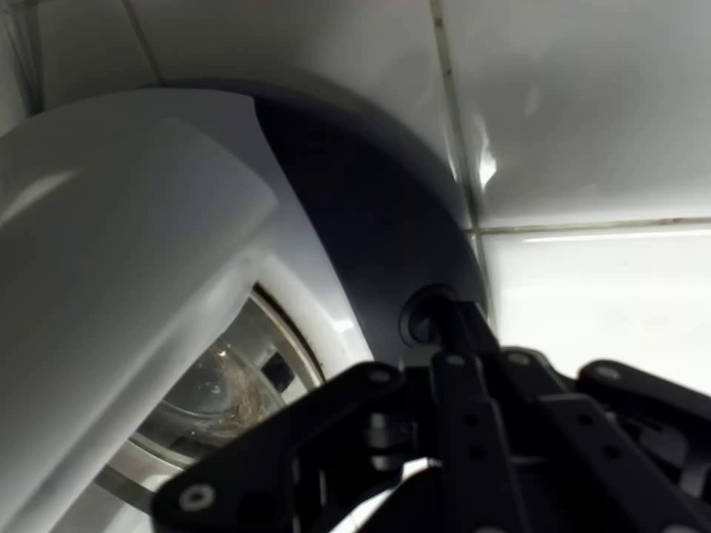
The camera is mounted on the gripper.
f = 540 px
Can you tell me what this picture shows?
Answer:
A black gripper is reaching toward a round feature on the curved base of a two-toned appliance that sits on glossy tiles.
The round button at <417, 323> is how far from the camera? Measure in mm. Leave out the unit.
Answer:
182
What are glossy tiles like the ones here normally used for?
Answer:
They are normally used to cover walls, floors or counters with a hard surface that is easy to clean.
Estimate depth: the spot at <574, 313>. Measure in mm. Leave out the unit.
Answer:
201
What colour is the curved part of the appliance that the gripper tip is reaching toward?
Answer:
Very dark navy blue, almost black
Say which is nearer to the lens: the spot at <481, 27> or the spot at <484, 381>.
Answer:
spot at <484, 381>
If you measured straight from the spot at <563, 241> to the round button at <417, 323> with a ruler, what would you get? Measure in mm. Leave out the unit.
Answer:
58
